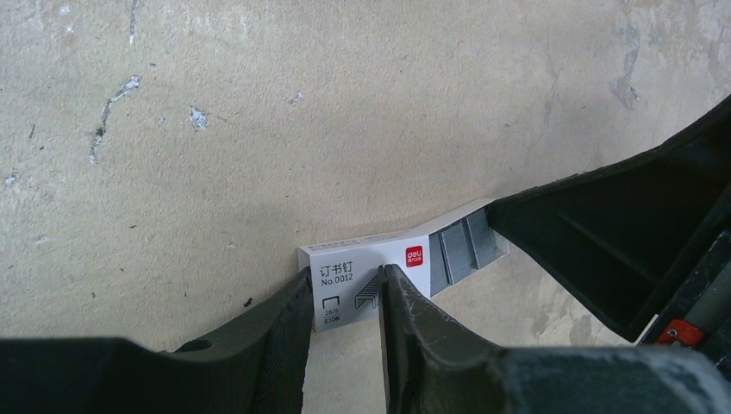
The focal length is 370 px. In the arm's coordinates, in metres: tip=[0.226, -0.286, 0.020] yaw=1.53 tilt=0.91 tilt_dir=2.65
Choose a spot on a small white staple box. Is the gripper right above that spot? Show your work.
Small white staple box: at (455, 241)
Where the gripper would land: (351, 273)
Gap right in the picture ≈ 0.051 m
Gap up in the picture ≈ 0.009 m
Picture right, in the arm's axes = (cos(yaw), sin(yaw)) = (cos(1.53), sin(1.53)) = (0.041, 0.999)
Picture up, in the arm's axes = (-sin(yaw), cos(yaw)) = (-0.999, 0.041)
Move = gap right × picture right + gap up × picture up = 0.051 × (0.041, 0.999) + 0.009 × (-0.999, 0.041) = (-0.007, 0.051) m
Goal = tip + move = (0.226, -0.286) + (-0.007, 0.051) = (0.219, -0.235) m
Distance to move = √((-0.007)² + 0.051²) = 0.051 m
Lined up (within 0.02 m)? 0.051 ≥ 0.02, so no
